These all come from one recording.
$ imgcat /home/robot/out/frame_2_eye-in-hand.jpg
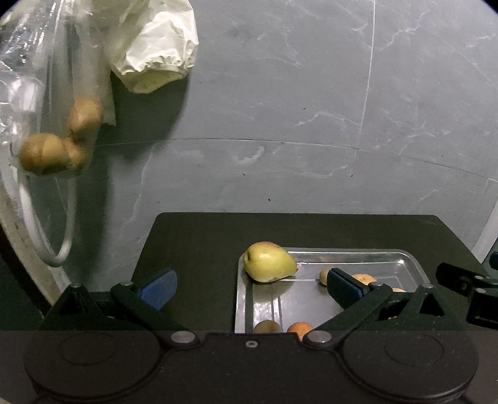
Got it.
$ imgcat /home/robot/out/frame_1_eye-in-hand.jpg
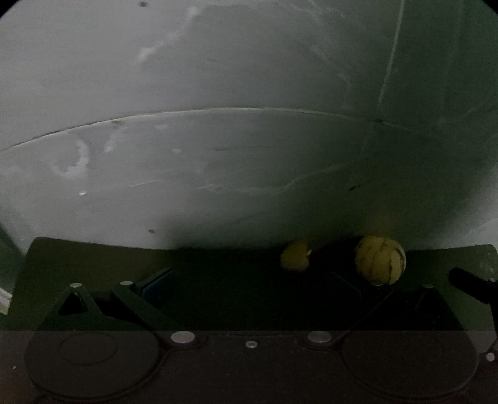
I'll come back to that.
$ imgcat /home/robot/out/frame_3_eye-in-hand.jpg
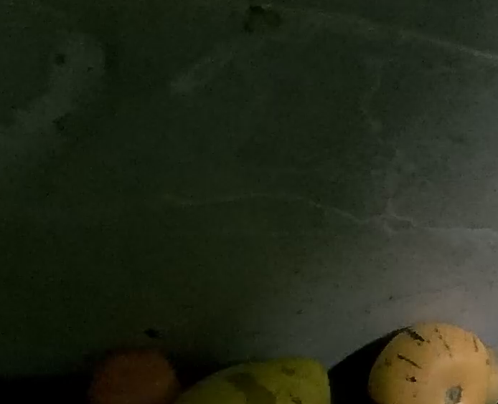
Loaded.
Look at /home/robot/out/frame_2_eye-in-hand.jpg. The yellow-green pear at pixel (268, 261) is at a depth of 26.2 centimetres.
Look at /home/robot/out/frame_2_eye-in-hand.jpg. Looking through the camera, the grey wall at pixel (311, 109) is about 34.0 centimetres away.
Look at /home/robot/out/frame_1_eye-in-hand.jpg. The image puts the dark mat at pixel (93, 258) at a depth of 18.1 centimetres.
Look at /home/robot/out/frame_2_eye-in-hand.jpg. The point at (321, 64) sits 30.8 centimetres from the camera.
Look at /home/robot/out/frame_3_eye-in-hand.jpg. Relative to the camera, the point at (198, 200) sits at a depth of 13.1 centimetres.
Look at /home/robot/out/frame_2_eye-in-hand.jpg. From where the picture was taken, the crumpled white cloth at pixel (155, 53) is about 21.4 centimetres away.
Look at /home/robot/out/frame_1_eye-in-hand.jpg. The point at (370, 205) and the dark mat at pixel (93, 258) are 24.2 centimetres apart.
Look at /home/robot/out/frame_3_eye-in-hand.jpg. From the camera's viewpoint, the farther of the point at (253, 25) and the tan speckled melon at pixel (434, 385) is the tan speckled melon at pixel (434, 385).
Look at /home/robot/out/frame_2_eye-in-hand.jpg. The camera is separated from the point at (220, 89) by 31.4 centimetres.
